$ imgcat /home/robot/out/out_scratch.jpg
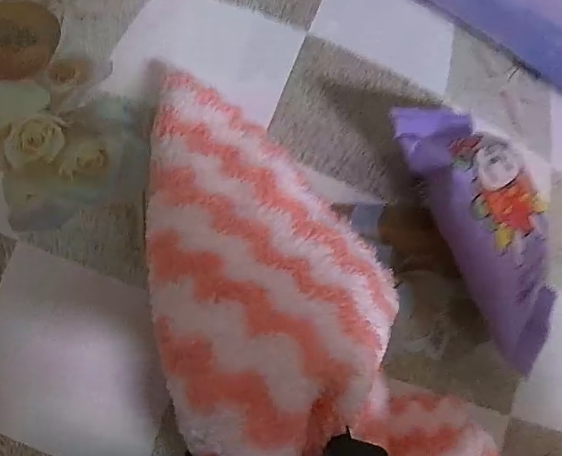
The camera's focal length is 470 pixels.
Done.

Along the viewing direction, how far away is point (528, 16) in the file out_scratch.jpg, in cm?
19.5
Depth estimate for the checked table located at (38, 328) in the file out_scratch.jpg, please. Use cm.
13.1
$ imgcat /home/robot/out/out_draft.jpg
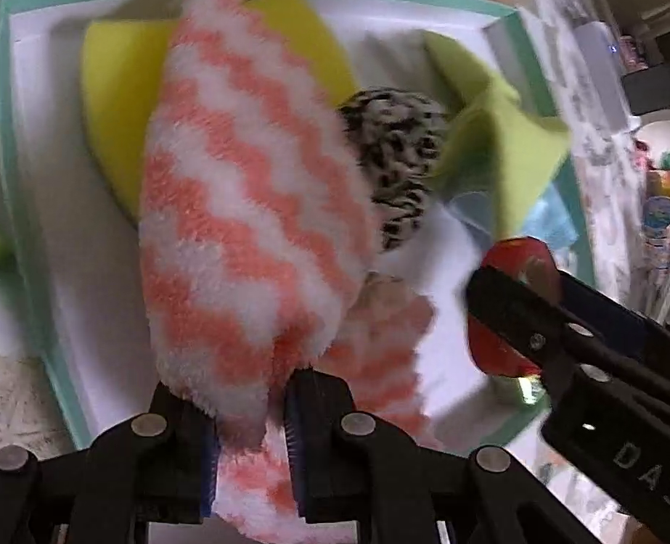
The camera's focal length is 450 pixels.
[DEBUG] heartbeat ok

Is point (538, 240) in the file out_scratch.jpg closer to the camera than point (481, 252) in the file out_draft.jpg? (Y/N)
Y
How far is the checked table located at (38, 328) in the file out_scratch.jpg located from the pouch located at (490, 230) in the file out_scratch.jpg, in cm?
14.9
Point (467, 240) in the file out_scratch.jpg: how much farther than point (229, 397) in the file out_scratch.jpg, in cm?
5.2
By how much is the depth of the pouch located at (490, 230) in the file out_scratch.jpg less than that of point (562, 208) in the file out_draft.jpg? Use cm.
9.1
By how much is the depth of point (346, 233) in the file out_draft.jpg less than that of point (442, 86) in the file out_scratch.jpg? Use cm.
8.1
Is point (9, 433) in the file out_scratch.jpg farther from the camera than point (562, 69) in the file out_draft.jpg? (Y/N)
N
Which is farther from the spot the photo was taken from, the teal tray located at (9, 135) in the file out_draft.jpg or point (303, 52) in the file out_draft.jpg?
point (303, 52) in the file out_draft.jpg
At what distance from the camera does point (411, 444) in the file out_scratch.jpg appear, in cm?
13.0
